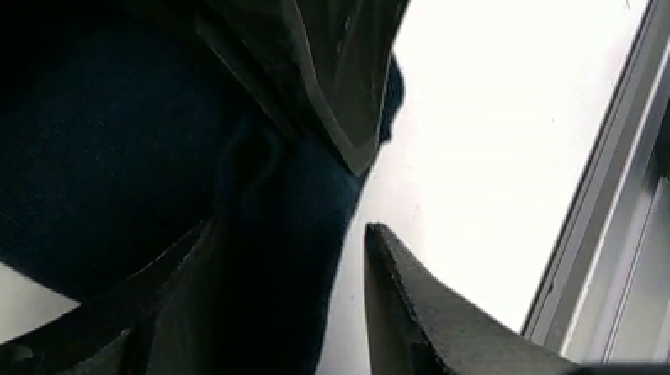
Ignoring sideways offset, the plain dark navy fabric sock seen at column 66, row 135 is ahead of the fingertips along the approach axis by 0.018 metres.
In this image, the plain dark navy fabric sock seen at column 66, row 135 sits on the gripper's left.
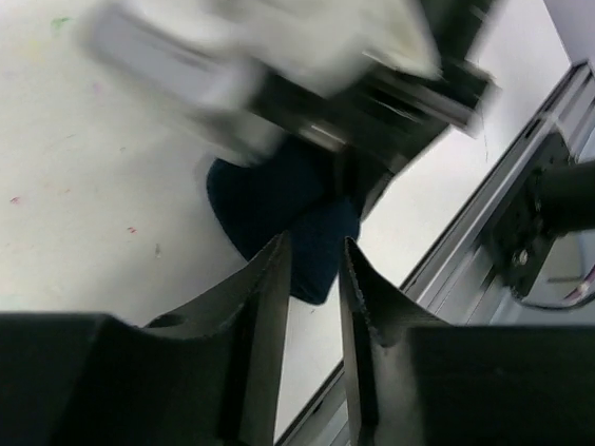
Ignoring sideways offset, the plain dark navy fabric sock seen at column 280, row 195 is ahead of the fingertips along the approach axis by 0.052 metres.
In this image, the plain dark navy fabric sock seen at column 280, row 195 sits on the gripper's left.
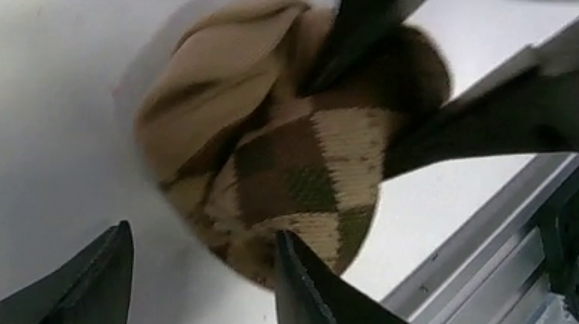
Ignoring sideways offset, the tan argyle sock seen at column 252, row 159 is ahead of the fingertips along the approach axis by 0.023 metres.
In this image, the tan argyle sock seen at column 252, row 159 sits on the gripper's right.
